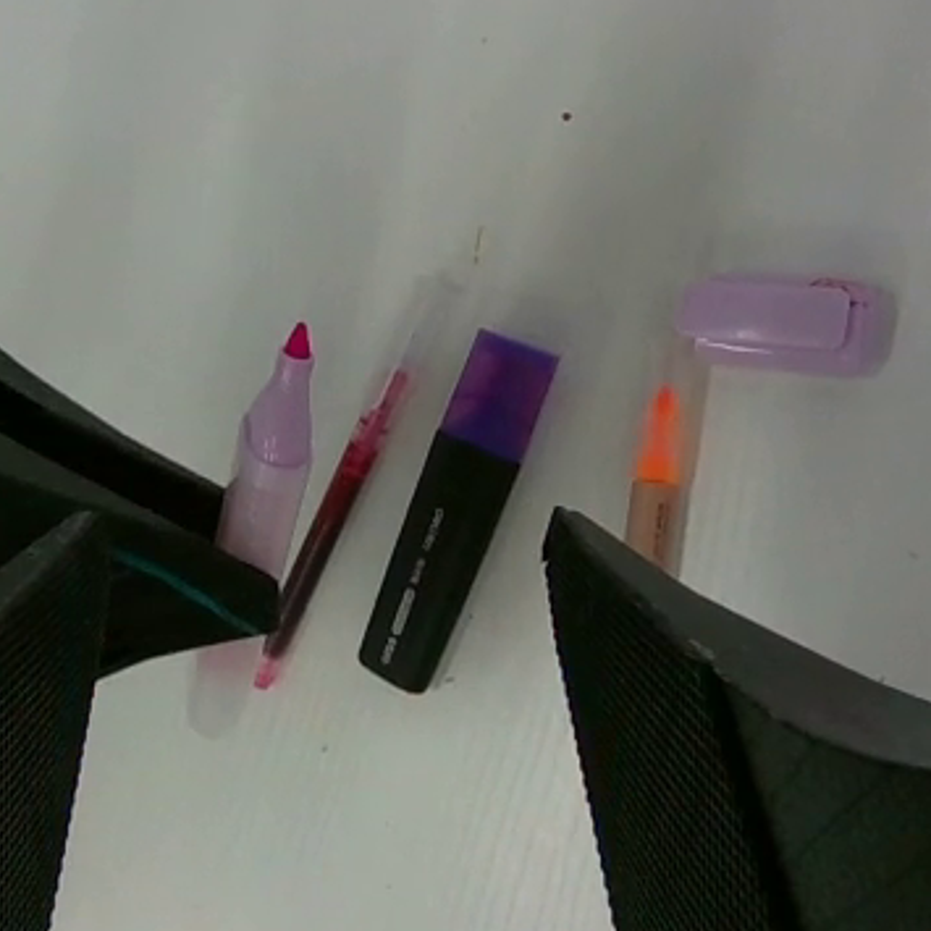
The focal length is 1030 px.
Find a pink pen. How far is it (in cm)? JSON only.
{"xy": [276, 434], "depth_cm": 20.1}
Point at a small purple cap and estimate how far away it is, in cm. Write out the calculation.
Location: (491, 413)
Edges: (480, 446), (520, 341)
Span in the image = sqrt((520 - 480)^2 + (446 - 341)^2) = 112 px
Real span: about 3.2 cm
Depth = focal length * real span / span in the image = 1030 * 3.2 / 112 = 29.4 cm
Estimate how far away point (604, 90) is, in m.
0.300
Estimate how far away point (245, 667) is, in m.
0.337
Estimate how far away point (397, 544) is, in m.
0.300
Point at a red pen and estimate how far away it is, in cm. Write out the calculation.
Location: (434, 300)
Edges: (257, 685), (444, 277)
Span in the image = sqrt((444 - 257)^2 + (685 - 277)^2) = 449 px
Real span: about 14.4 cm
Depth = focal length * real span / span in the image = 1030 * 14.4 / 449 = 33.0 cm
